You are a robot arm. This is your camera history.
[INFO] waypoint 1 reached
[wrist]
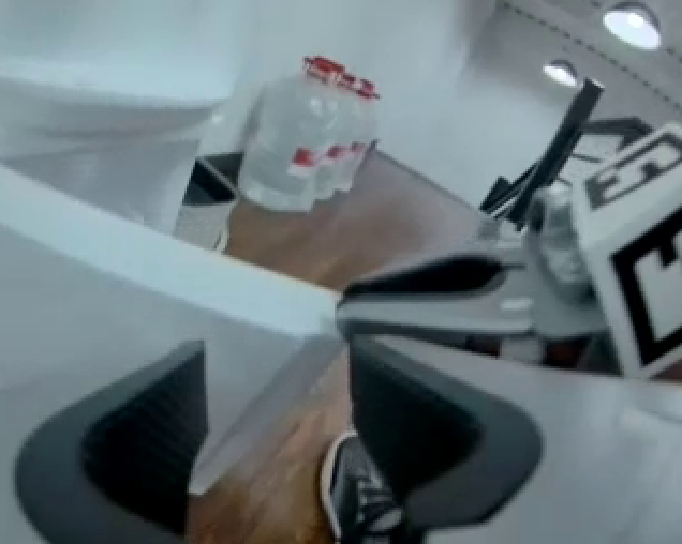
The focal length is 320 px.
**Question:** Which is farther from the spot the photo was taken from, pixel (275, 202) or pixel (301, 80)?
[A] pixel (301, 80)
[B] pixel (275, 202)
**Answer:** [B]

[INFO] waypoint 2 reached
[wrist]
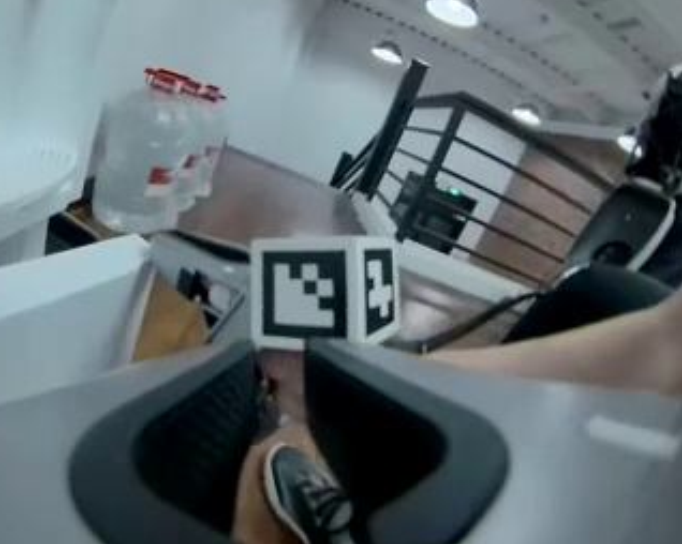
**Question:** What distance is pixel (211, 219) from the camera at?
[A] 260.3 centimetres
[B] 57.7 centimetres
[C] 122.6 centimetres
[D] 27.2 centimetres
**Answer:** [C]

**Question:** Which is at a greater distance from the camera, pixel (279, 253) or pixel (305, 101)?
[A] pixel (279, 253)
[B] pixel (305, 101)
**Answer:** [B]

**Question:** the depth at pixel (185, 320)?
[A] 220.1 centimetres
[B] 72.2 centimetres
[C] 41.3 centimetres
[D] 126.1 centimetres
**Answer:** [B]

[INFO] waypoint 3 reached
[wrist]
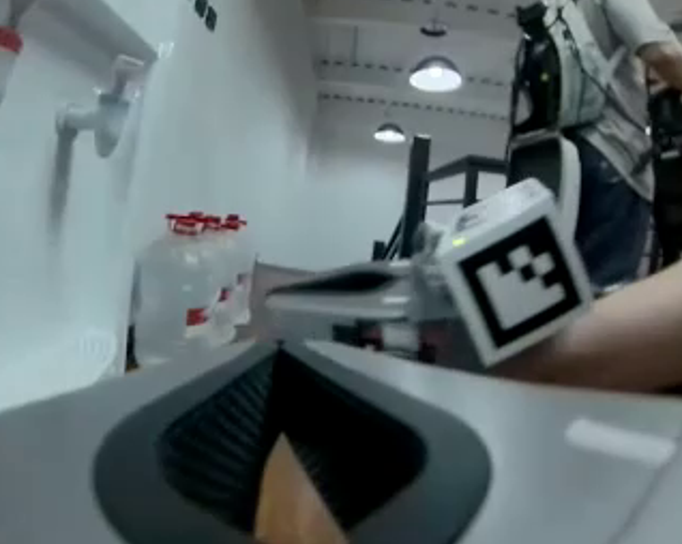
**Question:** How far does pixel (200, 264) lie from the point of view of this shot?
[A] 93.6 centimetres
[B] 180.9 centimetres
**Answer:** [A]

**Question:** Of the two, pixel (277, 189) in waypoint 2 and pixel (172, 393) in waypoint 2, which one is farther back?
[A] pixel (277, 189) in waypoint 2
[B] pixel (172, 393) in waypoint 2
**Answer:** [A]

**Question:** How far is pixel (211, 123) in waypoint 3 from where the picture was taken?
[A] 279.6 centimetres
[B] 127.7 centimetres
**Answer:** [B]

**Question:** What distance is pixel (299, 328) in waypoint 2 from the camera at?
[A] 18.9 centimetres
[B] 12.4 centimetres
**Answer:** [A]

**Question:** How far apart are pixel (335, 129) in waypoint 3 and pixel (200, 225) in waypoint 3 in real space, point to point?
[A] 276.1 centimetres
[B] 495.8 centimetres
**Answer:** [B]

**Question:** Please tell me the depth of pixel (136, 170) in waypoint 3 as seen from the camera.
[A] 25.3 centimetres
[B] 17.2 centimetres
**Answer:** [A]

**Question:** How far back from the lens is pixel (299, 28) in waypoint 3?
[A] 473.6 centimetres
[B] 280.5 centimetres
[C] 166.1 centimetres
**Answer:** [B]

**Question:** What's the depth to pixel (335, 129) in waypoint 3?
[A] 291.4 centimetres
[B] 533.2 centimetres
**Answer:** [B]

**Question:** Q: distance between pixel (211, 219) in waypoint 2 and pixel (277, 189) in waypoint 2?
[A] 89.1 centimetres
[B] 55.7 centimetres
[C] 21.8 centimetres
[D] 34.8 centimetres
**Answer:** [A]

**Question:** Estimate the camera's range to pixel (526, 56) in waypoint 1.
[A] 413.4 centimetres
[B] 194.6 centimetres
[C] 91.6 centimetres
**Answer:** [A]

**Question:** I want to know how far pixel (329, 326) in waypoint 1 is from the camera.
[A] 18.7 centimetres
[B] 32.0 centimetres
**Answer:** [A]

